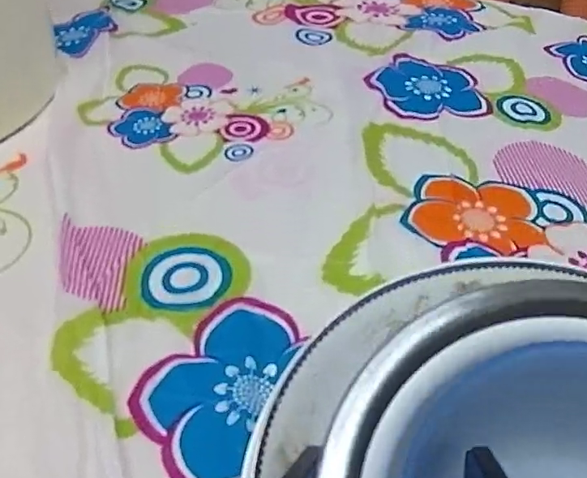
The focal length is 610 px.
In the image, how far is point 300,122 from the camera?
1.129ft

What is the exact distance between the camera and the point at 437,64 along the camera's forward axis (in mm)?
403

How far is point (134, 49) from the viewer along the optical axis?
16.35 inches

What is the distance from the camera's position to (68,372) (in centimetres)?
22.1

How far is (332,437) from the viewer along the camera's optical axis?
0.407 ft

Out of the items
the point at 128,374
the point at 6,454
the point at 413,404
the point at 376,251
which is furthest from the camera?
the point at 376,251

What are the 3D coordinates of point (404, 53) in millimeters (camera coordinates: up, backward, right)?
(133, -411, 74)

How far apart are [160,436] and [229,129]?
0.19m

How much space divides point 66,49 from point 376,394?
0.39m

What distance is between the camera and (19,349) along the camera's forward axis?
0.23 m

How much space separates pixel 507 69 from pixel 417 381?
337 millimetres

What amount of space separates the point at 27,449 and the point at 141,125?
0.664ft

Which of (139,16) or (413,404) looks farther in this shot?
(139,16)

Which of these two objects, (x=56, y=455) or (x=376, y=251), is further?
(x=376, y=251)

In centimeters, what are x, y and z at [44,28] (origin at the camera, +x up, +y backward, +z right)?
(13.6, -34.9, -16.4)

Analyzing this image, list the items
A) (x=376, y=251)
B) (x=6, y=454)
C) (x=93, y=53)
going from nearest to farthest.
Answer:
(x=6, y=454)
(x=376, y=251)
(x=93, y=53)

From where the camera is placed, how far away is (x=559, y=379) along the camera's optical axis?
0.14 meters

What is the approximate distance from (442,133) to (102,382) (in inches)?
9.08

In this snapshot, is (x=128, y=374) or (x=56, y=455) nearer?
(x=56, y=455)

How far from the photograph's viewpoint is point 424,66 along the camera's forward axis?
1.310ft

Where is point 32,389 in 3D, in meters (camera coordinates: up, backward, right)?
(-0.054, -0.215, -0.104)

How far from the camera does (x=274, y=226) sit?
280 mm

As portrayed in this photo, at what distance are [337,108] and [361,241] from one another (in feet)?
0.38
